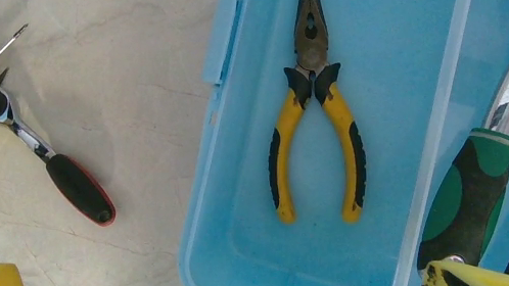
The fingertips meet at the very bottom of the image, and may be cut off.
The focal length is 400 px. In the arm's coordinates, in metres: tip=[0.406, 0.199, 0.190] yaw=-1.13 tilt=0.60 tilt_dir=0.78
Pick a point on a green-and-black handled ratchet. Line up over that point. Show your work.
Green-and-black handled ratchet: at (476, 194)
Where the gripper would land: (278, 214)
Error right in the picture ≈ 0.082 m
Error up in the picture ≈ 0.015 m
Picture right, in the arm's axes = (cos(yaw), sin(yaw)) = (cos(-1.13), sin(-1.13)) = (0.427, -0.904)
Picture up, in the arm's axes = (-sin(yaw), cos(yaw)) = (0.904, 0.427)
Move = error right × picture right + error up × picture up = 0.082 × (0.427, -0.904) + 0.015 × (0.904, 0.427) = (0.049, -0.068) m
Goal = tip + move = (0.406, 0.199) + (0.049, -0.068) = (0.455, 0.131) m
Distance to move = √(0.049² + (-0.068)²) = 0.084 m
Lined up to begin with (within 0.02 m)? 0.084 ≥ 0.02, so no
